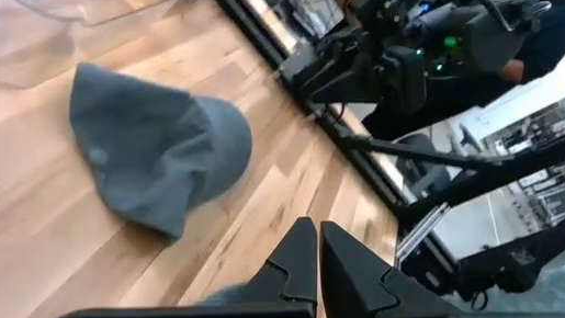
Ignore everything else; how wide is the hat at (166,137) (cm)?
Approx. 17.8 centimetres
